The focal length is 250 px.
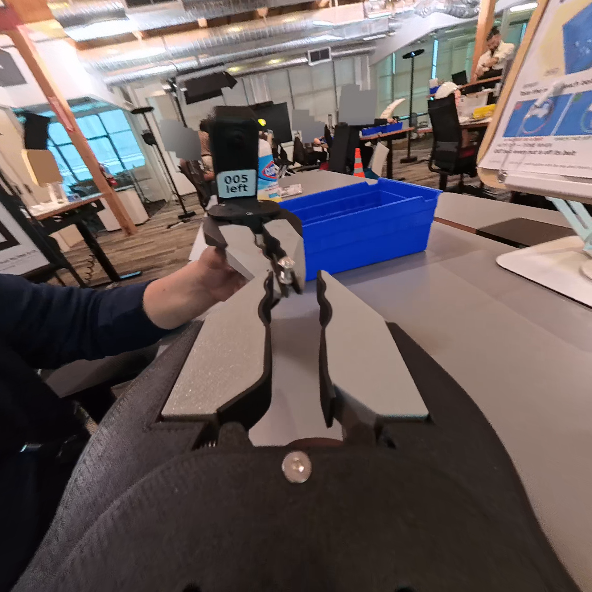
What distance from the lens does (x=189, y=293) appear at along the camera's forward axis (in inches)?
12.66

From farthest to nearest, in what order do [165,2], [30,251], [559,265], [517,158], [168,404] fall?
[165,2] > [30,251] > [559,265] > [517,158] > [168,404]

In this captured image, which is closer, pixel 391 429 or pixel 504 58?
pixel 391 429

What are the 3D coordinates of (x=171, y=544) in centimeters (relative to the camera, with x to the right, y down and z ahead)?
(-2.0, 4.0, 4.0)

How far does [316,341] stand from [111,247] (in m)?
5.127

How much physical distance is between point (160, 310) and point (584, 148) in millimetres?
502

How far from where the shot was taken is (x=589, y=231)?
0.336m

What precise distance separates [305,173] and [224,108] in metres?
1.631

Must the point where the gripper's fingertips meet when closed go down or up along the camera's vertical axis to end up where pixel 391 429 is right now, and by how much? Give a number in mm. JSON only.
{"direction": "down", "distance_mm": 47}

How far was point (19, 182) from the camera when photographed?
3.860 meters

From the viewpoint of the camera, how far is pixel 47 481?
0.250 metres

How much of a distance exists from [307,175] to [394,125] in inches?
130.84

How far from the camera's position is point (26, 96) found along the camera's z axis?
4.028 meters

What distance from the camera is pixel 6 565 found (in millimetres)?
199

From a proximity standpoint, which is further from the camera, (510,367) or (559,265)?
(559,265)

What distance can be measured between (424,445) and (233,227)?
0.210m

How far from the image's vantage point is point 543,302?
0.957 ft

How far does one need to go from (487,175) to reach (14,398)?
63.3 centimetres

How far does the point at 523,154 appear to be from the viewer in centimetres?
29.4

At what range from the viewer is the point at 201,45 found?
4419 mm

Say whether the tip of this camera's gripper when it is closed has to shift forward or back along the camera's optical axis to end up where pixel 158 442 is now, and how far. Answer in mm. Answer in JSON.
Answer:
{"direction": "back", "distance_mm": 95}

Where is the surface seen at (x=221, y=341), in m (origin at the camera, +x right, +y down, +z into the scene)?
(-0.026, 0.015, 0.085)

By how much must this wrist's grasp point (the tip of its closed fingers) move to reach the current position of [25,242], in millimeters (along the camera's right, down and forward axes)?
(-717, -128, 505)

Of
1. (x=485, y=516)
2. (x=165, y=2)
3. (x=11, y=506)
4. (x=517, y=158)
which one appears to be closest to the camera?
(x=485, y=516)

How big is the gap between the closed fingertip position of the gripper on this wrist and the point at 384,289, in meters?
0.262

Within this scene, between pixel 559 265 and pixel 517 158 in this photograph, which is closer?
pixel 517 158

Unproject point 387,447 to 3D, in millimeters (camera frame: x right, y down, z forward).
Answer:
(23, 37, 61)
